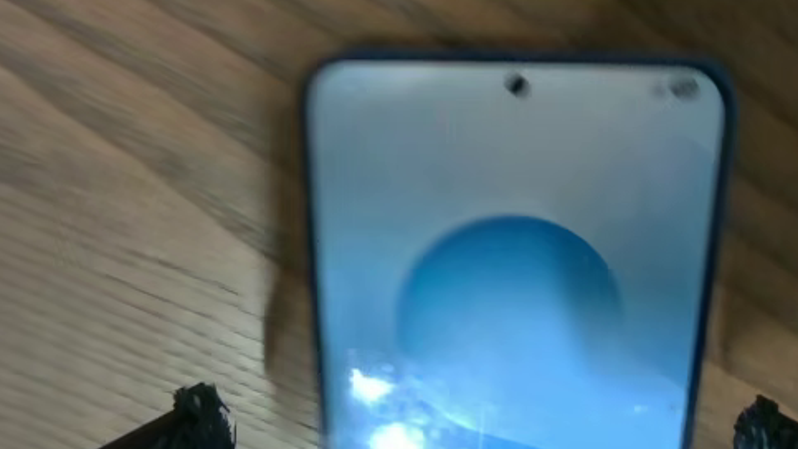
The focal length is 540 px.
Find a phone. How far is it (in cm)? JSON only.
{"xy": [517, 174], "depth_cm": 9.7}
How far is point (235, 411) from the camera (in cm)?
11.6
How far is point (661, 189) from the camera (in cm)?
9.8
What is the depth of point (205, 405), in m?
0.111
